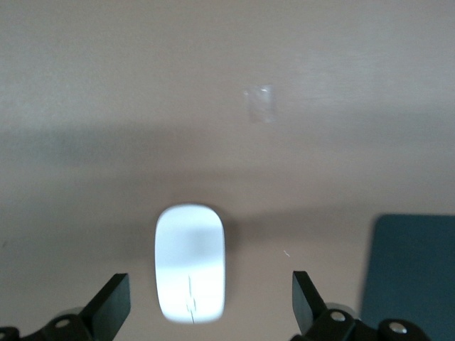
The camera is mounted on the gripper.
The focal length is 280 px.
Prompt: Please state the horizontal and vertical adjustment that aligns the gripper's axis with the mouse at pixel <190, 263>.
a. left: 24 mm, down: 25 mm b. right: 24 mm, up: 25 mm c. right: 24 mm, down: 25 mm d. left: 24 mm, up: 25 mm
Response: a

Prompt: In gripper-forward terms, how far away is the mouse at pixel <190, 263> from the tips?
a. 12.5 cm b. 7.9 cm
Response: b

